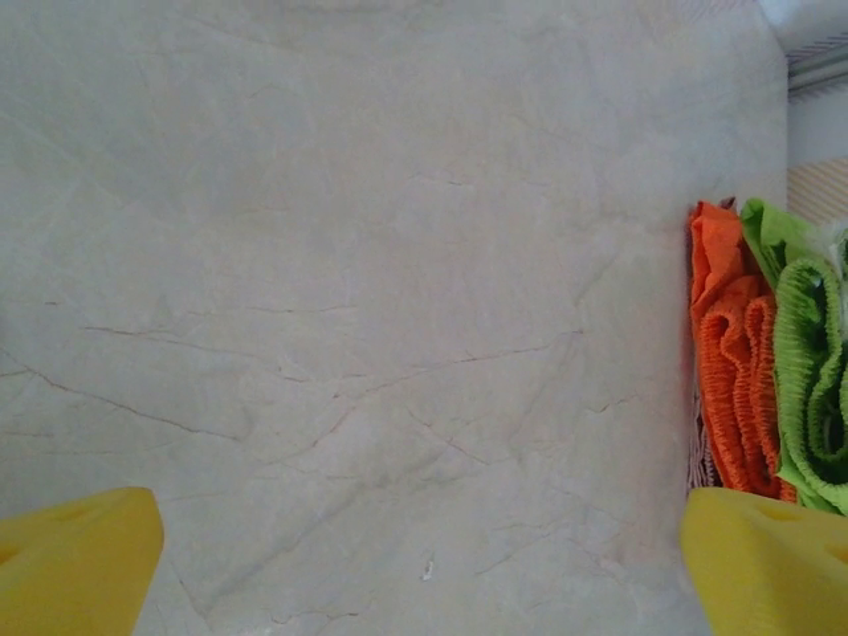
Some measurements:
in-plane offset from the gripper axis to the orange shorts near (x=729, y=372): Right: 236 mm, down: 134 mm
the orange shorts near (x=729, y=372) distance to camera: 389 mm
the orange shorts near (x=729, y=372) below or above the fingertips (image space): Above
